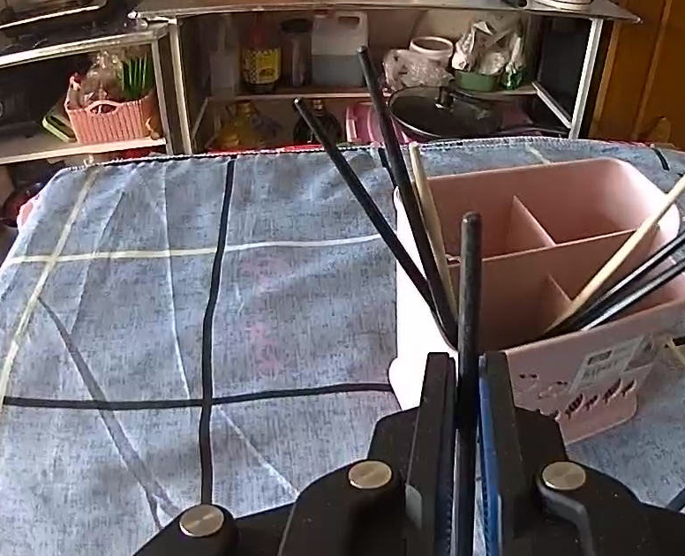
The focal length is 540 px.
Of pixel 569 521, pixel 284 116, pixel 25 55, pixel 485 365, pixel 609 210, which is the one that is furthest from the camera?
pixel 284 116

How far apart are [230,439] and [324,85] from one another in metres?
1.34

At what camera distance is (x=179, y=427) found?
0.32m

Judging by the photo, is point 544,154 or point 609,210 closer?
point 609,210

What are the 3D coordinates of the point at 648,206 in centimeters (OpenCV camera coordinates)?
(17.3, -4.0, 27.2)

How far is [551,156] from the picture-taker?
54.9cm

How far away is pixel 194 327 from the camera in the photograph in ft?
1.25

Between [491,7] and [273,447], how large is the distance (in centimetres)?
108.0

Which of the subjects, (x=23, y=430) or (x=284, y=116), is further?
(x=284, y=116)

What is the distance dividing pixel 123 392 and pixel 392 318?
196 millimetres

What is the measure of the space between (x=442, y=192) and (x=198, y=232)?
0.27 m

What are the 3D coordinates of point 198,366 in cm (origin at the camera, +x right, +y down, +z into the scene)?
(-9.9, 6.0, 35.6)

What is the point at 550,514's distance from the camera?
0.238ft

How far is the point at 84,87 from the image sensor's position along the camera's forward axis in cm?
115.3

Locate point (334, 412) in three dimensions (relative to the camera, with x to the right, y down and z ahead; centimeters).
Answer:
(-0.7, 8.2, 32.7)

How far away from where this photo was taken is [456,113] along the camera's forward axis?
1.32 m

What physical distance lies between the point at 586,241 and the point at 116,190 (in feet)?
1.45

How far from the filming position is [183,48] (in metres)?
1.12

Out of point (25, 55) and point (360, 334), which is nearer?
point (360, 334)

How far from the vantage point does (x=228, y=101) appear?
4.822 feet

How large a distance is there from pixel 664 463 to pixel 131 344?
361 millimetres

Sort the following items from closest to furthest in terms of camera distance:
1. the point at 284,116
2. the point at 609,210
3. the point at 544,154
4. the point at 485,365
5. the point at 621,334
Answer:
the point at 485,365
the point at 621,334
the point at 609,210
the point at 544,154
the point at 284,116

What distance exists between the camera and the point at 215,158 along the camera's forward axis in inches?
22.09
